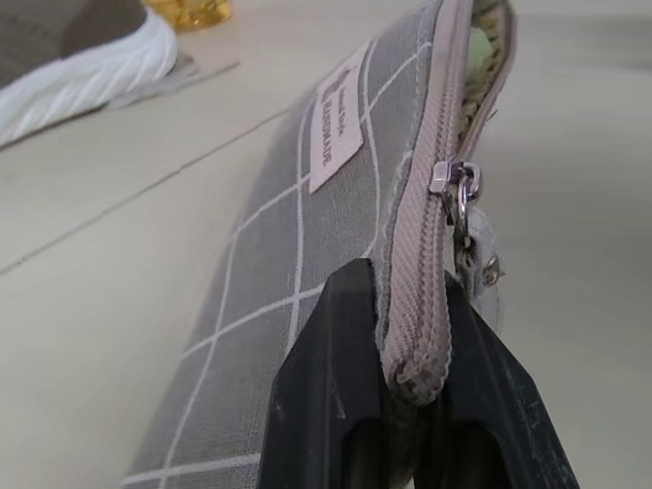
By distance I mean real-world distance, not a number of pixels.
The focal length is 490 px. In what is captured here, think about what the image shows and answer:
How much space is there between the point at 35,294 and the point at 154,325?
0.066 meters

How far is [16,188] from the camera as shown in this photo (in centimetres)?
28.7

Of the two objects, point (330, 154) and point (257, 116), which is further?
point (257, 116)

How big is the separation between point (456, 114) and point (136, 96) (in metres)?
0.332

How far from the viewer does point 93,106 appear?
14.19 inches

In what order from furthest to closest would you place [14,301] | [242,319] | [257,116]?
[257,116]
[14,301]
[242,319]

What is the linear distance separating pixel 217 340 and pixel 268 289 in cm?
2.6

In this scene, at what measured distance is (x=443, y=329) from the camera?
6.4 cm

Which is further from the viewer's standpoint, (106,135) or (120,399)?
(106,135)

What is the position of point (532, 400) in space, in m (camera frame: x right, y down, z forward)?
(0.026, 0.020, 0.061)

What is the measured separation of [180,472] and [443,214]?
0.300ft

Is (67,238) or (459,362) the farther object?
(67,238)

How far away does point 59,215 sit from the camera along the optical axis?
25.7cm

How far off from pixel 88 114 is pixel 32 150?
5.6 cm

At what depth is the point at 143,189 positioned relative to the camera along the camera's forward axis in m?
0.267

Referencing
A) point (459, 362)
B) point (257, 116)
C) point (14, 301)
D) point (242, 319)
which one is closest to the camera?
point (459, 362)

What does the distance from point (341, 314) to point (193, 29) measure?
52.3cm

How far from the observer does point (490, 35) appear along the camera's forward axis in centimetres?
13.2

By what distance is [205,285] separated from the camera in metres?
0.196

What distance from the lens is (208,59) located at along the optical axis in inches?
17.01

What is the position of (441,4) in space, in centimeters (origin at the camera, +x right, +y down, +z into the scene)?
(3.0, -6.3, 12.4)

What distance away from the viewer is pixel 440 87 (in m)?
0.103

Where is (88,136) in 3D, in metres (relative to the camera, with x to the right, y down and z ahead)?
(-0.163, -0.074, 0.334)
